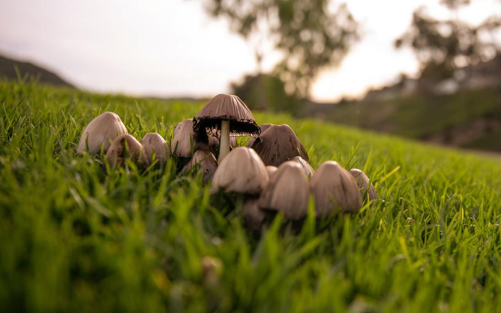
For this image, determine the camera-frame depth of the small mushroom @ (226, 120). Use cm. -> About 27.5 cm.
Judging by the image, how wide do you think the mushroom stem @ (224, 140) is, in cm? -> The mushroom stem @ (224, 140): about 0.6 cm.
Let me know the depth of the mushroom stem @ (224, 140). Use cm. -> 27.6 cm from the camera.
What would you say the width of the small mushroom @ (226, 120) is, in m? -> Close to 0.039 m.
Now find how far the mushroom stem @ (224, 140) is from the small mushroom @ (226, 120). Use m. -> Straight line: 0.012 m.
